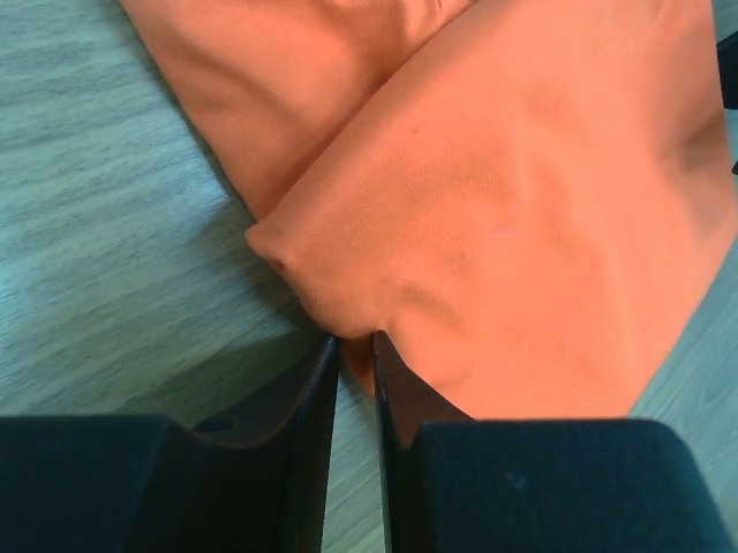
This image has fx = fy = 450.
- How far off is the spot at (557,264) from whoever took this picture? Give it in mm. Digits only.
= 171
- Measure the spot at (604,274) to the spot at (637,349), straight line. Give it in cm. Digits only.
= 4.5
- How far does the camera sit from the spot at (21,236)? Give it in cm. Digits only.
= 10.4
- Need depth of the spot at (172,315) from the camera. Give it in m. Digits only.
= 0.124
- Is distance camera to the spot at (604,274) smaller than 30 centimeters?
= yes
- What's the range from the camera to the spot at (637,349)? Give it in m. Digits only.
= 0.203
